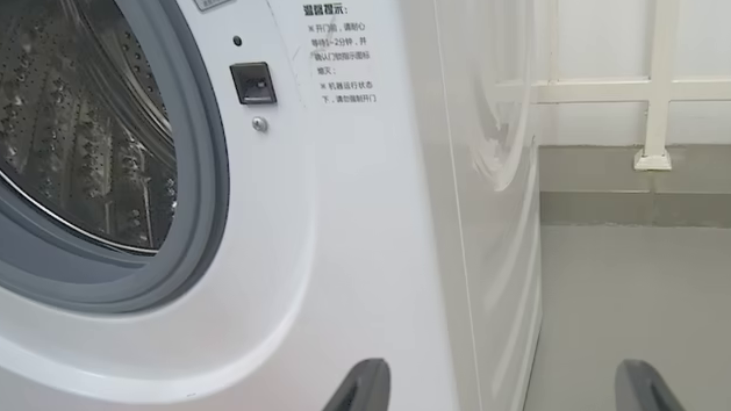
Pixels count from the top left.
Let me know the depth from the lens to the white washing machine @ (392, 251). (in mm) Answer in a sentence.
In camera coordinates, the white washing machine @ (392, 251) has a depth of 311 millimeters.
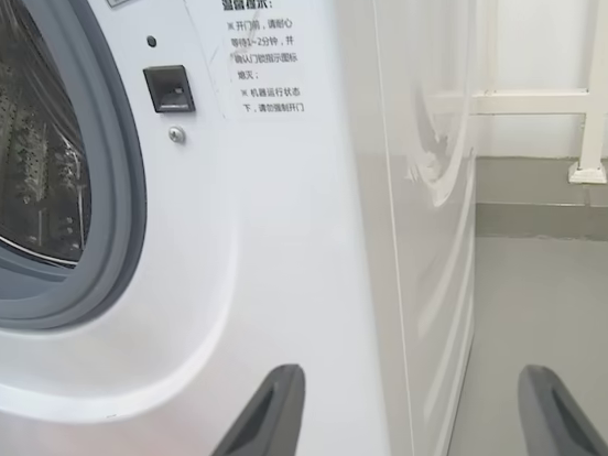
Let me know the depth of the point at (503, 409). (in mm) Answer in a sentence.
In camera coordinates, the point at (503, 409) has a depth of 579 millimeters.
